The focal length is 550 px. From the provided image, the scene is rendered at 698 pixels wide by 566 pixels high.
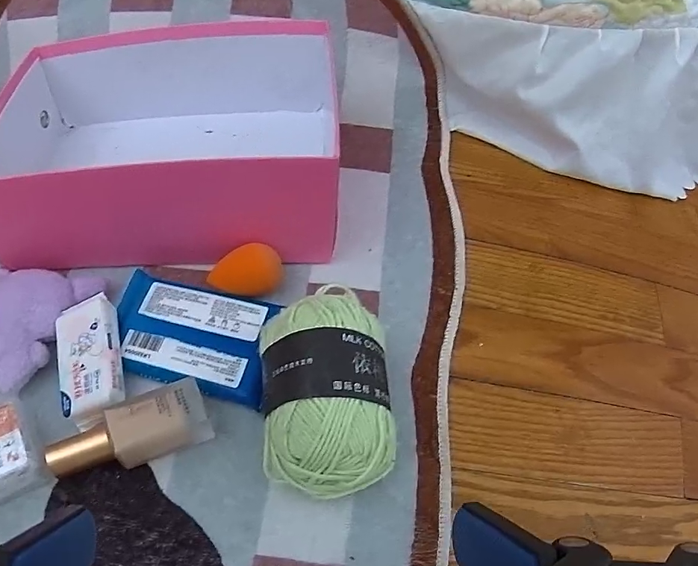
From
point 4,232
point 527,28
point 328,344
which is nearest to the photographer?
point 328,344

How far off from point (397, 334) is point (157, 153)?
0.293 metres

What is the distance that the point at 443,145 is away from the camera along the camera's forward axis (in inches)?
21.49

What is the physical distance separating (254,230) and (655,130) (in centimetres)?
42.9

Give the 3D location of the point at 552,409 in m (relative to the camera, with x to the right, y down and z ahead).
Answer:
(0.154, 0.088, 0.391)

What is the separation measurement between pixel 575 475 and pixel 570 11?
0.396m

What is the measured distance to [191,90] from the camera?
0.521m

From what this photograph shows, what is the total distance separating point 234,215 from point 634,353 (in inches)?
13.41

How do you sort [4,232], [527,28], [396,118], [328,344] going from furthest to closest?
[396,118], [527,28], [4,232], [328,344]

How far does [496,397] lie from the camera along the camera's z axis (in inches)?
15.40

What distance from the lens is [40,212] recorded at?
1.189ft

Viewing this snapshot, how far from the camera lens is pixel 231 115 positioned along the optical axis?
21.61 inches

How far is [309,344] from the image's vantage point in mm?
320

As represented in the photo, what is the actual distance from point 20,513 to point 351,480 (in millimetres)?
225

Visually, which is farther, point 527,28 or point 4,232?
point 527,28

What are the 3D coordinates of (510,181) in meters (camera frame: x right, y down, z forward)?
(0.161, -0.104, 0.533)

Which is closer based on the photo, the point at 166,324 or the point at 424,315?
the point at 166,324

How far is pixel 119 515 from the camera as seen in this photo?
12.27 inches

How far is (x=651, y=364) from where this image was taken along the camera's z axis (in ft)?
1.388

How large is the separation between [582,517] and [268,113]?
18.27 inches

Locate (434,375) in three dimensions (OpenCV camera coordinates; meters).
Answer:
(0.061, 0.064, 0.390)

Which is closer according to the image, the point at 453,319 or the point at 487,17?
the point at 453,319

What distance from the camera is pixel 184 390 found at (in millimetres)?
339
